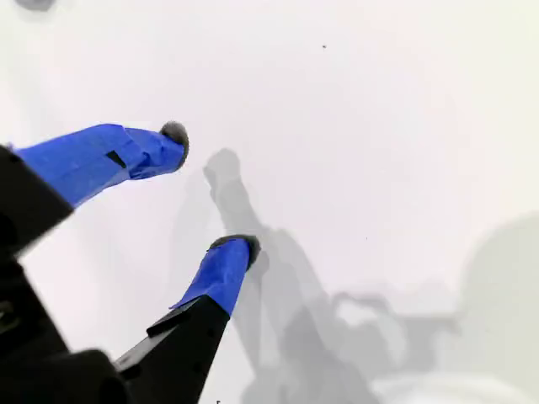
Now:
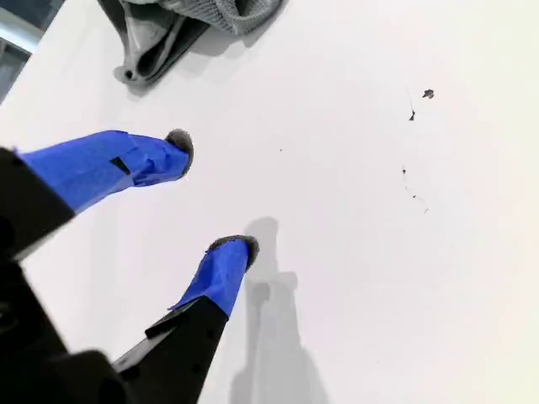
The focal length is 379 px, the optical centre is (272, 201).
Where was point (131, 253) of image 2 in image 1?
[152, 214]
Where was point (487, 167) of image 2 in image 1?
out of view
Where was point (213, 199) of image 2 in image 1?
[240, 132]
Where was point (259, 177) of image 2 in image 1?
[300, 92]
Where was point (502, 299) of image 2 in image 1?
out of view
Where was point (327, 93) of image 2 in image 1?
out of view
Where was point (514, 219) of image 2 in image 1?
out of view
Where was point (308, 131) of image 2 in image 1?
[358, 16]
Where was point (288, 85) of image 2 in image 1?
out of view
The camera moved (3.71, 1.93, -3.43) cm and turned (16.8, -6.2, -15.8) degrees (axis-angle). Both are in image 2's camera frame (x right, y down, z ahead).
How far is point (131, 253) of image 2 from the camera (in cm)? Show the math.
Match in image 1: (152, 214)
Lens distortion: small
Without the rotation = (152, 214) rotated by (-16.8, 6.2, 15.8) degrees = (177, 297)
Parallax in x = 177 - 131 = 46 px
Pixels from centre = 177 - 272 = -95 px
Depth = (focal length * move right - pixels from centre * move ahead) / parallax = (379 * 3.71 - (-95) * (-3.43)) / 46 = (1406.09 - 325.85) / 46 = 1080.24 / 46 = 23.5 cm
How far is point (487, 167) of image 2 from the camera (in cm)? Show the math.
Match in image 1: out of view, so can't triangulate
Depth: about 11.4 cm
